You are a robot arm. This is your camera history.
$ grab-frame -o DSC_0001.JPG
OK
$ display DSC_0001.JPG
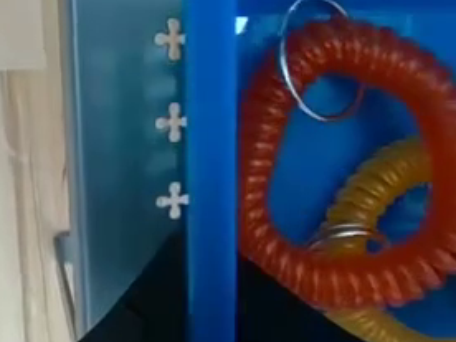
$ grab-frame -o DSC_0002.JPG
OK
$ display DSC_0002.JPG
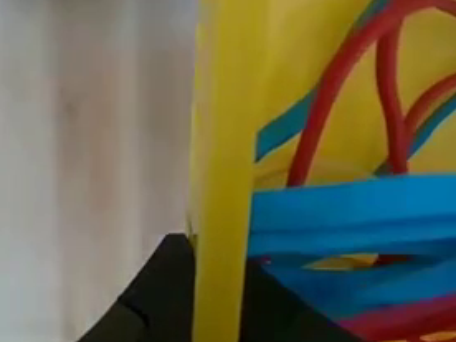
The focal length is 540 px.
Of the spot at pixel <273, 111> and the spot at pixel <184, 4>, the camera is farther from the spot at pixel <184, 4>.
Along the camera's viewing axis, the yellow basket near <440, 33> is 16.9 cm out.
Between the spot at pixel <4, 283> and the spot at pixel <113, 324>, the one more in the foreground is the spot at pixel <113, 324>.
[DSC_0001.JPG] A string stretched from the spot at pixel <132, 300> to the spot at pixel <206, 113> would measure 3.3 cm.
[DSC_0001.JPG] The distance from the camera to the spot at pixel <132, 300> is 7.4 cm.
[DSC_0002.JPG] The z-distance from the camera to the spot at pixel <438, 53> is 17.0 cm.
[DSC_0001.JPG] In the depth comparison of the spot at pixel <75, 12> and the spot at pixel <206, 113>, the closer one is the spot at pixel <206, 113>.
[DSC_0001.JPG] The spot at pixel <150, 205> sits 10.1 cm from the camera.
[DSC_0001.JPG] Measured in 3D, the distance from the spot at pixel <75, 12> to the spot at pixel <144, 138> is 2.6 cm.
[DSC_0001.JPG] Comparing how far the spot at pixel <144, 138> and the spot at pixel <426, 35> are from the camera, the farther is the spot at pixel <426, 35>.
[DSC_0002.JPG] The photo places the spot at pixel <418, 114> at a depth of 17.0 cm.
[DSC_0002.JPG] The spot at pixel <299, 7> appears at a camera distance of 15.5 cm.
